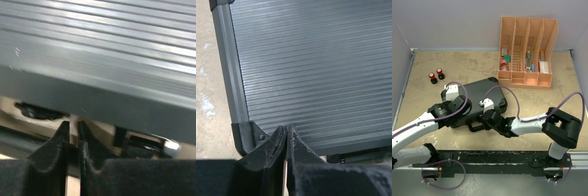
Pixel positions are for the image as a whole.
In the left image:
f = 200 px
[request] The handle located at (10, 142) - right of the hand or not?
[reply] No
